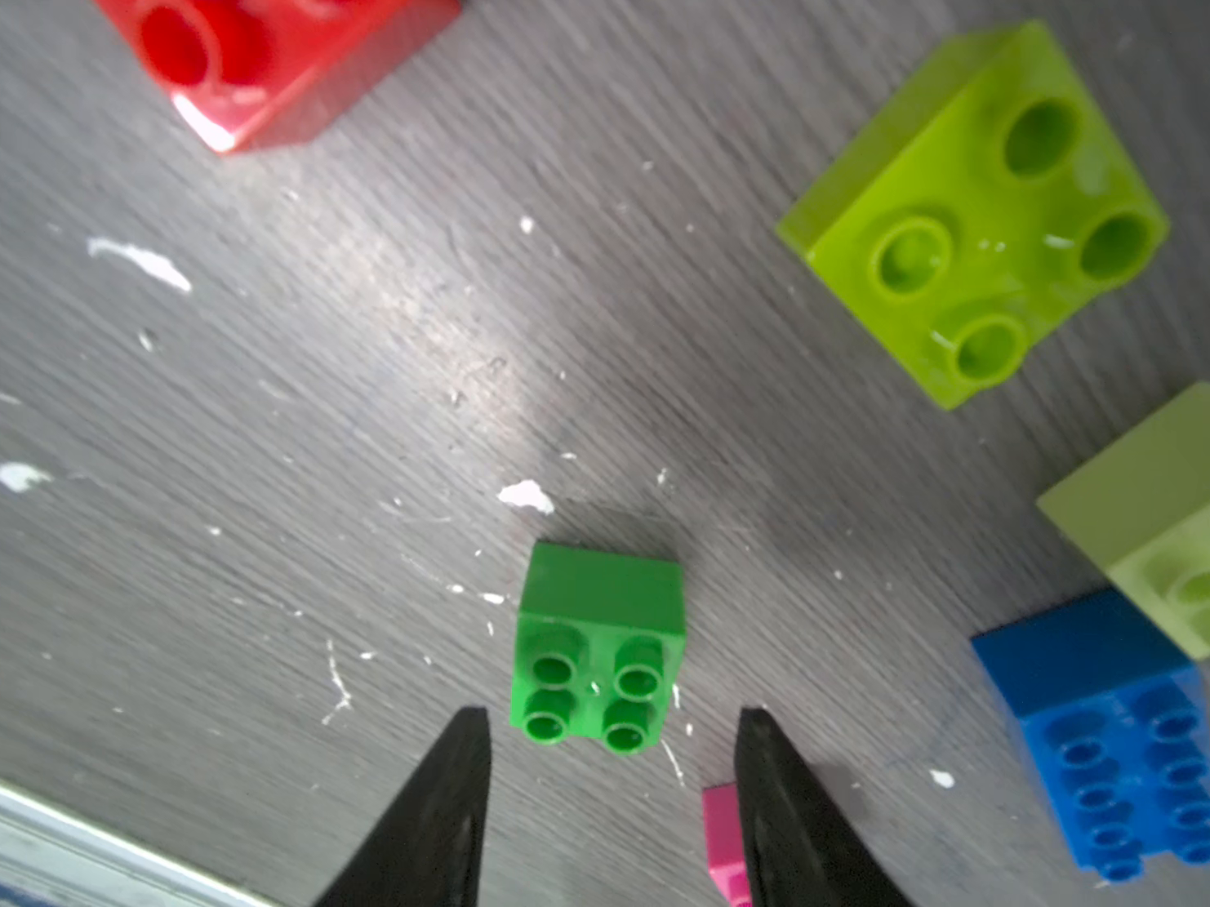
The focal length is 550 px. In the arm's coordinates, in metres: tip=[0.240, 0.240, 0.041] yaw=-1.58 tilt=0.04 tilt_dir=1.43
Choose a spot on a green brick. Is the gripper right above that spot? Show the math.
Green brick: at (598, 632)
Where the gripper would land: (633, 689)
Error right in the image ≈ -0.006 m
Error up in the image ≈ 0.010 m
Image right, in the arm's axes = (cos(yaw), sin(yaw)) = (cos(-1.58), sin(-1.58)) = (-0.009, -1.000)
Image up, in the arm's axes = (-sin(yaw), cos(yaw)) = (1.000, -0.009)
Move = error right · image right + error up · image up = -0.006 · (-0.009, -1.000) + 0.010 · (1.000, -0.009) = (0.010, 0.006) m
Goal = tip + move = (0.240, 0.240) + (0.010, 0.006) = (0.250, 0.246) m
Length of the move = √(0.010² + 0.006²) = 0.012 m
Lined up (within 0.02 m)? 0.012 < 0.02, so yes
